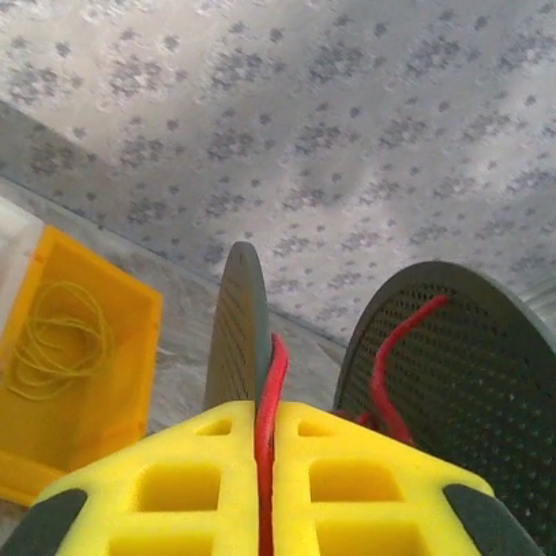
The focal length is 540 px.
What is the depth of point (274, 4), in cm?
42.2
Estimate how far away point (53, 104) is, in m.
0.474
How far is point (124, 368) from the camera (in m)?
0.442
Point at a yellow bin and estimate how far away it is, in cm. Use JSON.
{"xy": [47, 436], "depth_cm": 41.2}
